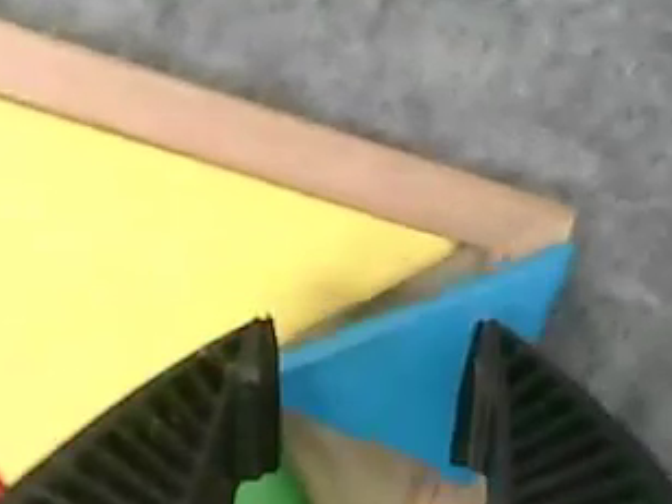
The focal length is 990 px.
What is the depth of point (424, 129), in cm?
14.2
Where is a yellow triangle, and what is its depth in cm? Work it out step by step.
Pixel: (62, 256)
Edge pixels: (2, 477), (111, 134)
Size in the image = √((111 − 2)² + (477 − 134)²) = 360 px
Actual size ≈ 4.9 cm
Distance = focal length × actual size / size in the image = 990 × 4.9 / 360 = 13.5 cm
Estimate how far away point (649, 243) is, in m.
0.144
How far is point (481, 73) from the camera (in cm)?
14.3
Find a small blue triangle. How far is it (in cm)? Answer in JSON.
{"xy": [382, 380], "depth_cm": 13.3}
